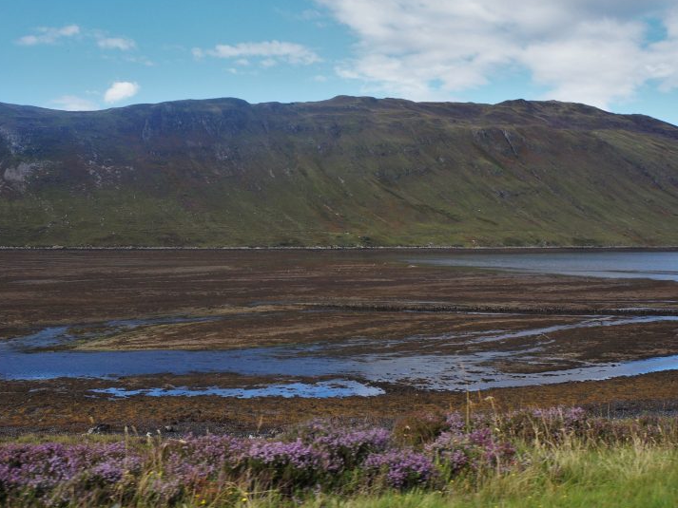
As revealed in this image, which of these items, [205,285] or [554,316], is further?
[205,285]

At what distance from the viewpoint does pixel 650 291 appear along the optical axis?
66.1 metres

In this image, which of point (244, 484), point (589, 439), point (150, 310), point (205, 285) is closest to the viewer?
point (244, 484)

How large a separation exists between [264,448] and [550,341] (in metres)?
31.9

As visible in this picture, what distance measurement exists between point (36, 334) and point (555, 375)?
31.0 meters

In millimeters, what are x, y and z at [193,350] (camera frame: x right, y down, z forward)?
(-8342, 5550, 34615)

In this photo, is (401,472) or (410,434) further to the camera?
(410,434)

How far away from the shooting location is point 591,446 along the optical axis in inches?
492

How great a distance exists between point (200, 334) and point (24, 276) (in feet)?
140

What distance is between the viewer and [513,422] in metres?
14.7

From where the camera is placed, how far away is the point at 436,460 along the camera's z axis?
31.9 feet

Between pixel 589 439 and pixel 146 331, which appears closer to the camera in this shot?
pixel 589 439

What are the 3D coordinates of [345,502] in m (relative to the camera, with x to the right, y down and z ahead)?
(0.07, 3.08, 7.62)

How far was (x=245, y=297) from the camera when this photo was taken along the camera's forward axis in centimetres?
5572

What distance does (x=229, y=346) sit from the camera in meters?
35.9

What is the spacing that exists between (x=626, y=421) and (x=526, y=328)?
1078 inches

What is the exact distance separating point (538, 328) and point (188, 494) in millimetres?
38536

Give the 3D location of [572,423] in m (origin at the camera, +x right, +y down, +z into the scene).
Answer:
(5.39, 3.93, 14.43)

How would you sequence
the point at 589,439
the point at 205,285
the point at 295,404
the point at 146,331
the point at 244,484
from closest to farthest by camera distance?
the point at 244,484 → the point at 589,439 → the point at 295,404 → the point at 146,331 → the point at 205,285

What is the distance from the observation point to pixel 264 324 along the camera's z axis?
1678 inches

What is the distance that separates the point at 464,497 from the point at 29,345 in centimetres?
3434

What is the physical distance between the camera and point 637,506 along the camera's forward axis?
22.0ft

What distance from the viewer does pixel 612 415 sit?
2290 centimetres
